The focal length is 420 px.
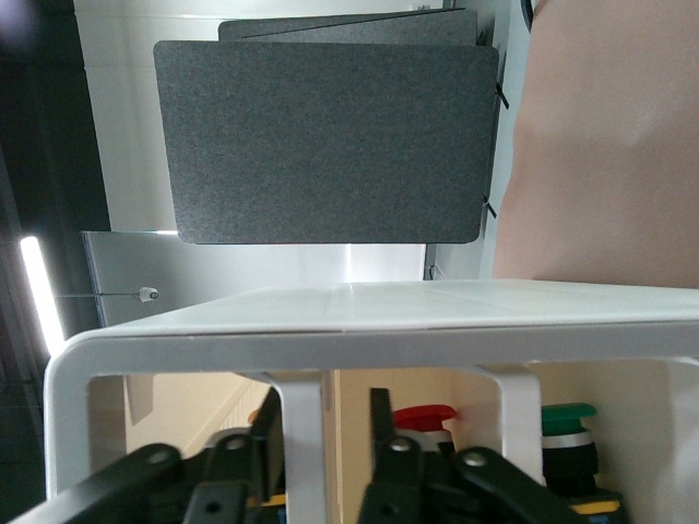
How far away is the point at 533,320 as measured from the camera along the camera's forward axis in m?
0.124

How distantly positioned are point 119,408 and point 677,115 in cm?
34.0

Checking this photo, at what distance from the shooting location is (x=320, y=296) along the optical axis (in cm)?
25.6

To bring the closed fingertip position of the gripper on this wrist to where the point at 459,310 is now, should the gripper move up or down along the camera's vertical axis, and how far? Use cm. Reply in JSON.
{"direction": "up", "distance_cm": 4.6}

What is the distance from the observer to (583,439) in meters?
0.194

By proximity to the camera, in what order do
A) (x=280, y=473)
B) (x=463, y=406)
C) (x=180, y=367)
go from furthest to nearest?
(x=463, y=406), (x=280, y=473), (x=180, y=367)

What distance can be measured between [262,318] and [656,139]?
295mm

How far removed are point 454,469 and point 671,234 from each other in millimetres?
251

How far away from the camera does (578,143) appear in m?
0.378

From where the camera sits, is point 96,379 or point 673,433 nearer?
point 96,379

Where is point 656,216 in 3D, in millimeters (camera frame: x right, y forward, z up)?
(205, 283, 34)

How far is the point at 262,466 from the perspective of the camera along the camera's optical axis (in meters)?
0.125

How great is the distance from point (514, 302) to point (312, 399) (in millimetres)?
107

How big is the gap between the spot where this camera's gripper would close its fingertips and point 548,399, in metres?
0.120

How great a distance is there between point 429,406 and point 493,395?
7.5 centimetres

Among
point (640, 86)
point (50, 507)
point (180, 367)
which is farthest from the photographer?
point (640, 86)

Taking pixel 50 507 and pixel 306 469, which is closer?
pixel 50 507

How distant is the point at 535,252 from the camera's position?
45.9 centimetres

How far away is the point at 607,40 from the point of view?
0.337m

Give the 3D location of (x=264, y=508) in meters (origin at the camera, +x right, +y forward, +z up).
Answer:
(-0.038, 0.182, -0.105)

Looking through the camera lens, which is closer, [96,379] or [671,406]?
[96,379]

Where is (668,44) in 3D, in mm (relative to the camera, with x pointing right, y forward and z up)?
(206, 275, 145)

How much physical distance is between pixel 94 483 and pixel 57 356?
0.126 ft

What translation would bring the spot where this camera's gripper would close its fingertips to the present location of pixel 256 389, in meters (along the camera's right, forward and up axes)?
(-0.046, 0.083, -0.009)

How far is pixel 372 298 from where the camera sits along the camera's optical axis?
23.3cm

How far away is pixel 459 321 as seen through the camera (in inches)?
4.89

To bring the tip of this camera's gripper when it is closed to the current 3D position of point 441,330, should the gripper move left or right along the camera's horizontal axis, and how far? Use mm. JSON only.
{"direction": "right", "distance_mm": 36}
